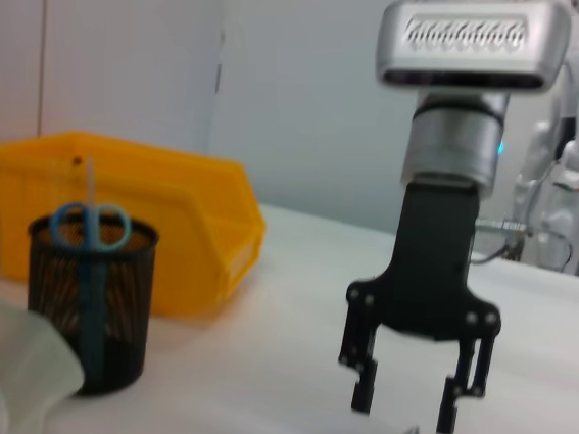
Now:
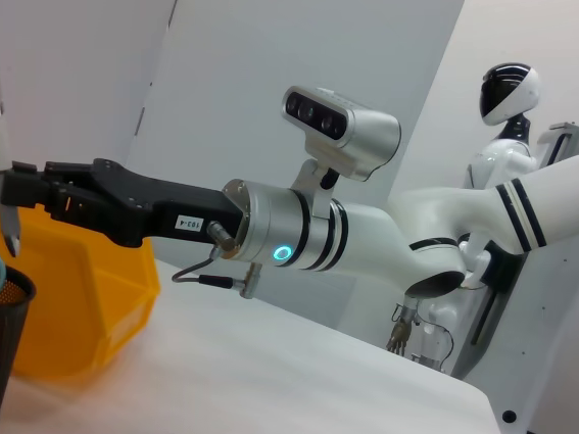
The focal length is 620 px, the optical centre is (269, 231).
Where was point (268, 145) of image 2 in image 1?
[348, 72]
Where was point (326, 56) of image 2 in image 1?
out of view
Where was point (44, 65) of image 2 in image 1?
[126, 31]
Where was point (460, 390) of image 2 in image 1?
out of view
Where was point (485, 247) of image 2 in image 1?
out of view
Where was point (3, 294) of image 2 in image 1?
[132, 242]
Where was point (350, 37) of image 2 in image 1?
out of view
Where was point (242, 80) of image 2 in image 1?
[314, 10]
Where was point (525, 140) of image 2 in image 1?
out of view
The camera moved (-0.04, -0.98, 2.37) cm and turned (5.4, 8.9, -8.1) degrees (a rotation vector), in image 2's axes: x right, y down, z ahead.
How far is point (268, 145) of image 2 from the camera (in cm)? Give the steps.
Match in image 1: (348, 72)
Lens distortion: small
Without the rotation = (348, 72) rotated by (-5.4, -8.9, 8.1) degrees = (268, 140)
Parallax in y = 140 − 145 = -5 px, too small to triangulate
Depth ≈ 94.7 cm
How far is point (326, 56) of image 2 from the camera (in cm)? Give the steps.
Match in image 1: out of view, so can't triangulate
Depth ≈ 92.6 cm
